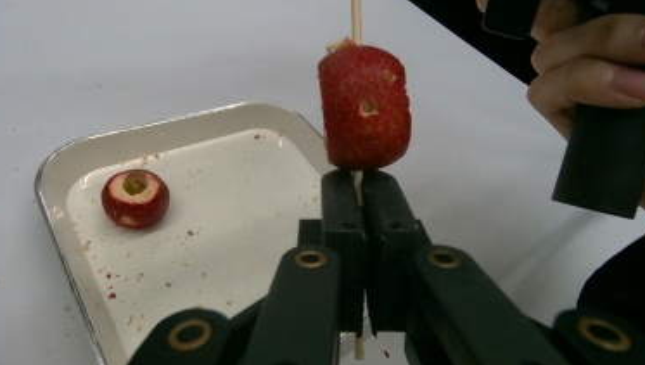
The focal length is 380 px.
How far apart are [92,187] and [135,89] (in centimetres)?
9.1

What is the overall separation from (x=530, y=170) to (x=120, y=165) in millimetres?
308

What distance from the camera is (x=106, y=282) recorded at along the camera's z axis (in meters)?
0.160

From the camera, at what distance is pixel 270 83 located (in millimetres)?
299

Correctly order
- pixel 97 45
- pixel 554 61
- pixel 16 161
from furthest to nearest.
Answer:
pixel 97 45
pixel 16 161
pixel 554 61

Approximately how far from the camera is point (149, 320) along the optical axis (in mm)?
154

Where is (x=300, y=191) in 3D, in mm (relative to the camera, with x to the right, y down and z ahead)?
(-14, 5, 226)

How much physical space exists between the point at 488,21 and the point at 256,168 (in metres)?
0.145

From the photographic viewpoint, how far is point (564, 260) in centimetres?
25.4

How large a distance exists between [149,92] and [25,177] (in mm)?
95

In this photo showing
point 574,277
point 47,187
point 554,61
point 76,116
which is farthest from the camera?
point 574,277

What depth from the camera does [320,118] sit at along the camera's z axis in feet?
0.940

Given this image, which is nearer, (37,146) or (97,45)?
(37,146)

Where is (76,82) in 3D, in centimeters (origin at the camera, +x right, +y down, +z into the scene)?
(-16.0, -6.5, 24.0)

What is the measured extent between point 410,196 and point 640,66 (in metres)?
0.154

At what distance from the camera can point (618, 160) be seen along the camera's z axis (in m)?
0.118

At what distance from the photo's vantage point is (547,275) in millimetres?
240

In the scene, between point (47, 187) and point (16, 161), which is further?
point (16, 161)

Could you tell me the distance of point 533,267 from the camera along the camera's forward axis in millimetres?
241

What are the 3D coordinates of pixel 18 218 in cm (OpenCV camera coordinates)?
(-14.0, 1.7, 17.0)

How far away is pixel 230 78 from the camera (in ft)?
0.947

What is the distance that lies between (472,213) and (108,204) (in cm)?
22.2

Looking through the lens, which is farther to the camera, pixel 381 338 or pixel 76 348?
pixel 381 338
